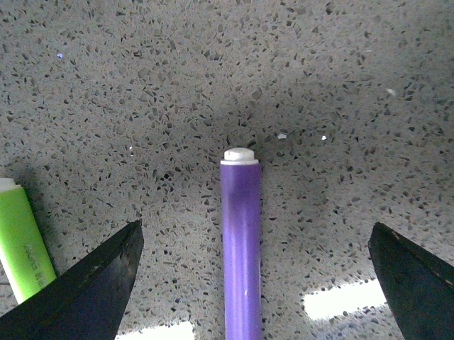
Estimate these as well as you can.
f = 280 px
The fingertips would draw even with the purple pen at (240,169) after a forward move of 19 mm.
